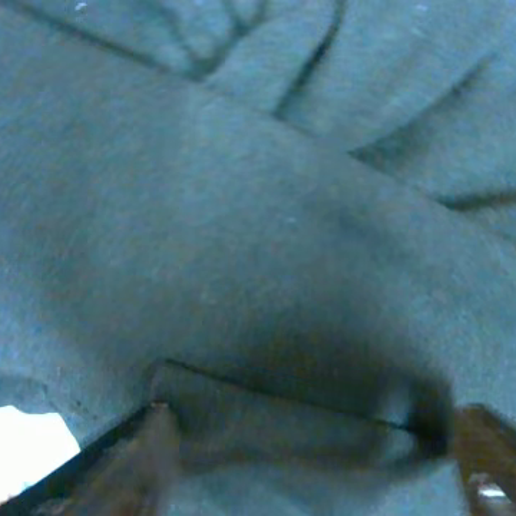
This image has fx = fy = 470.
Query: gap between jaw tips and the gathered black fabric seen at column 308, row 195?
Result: 47 mm
